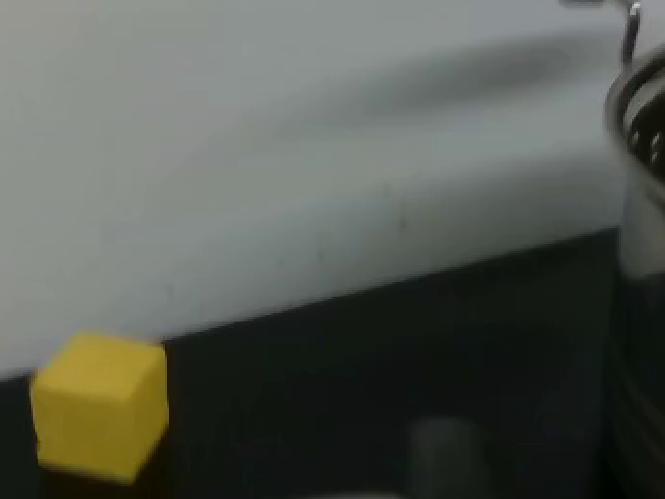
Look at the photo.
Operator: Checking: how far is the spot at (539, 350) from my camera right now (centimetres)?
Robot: 49.0 cm.
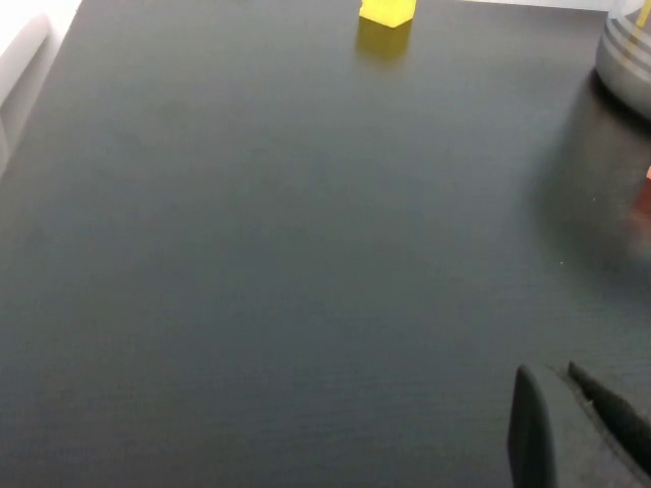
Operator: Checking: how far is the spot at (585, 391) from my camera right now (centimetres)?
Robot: 9.8 cm.
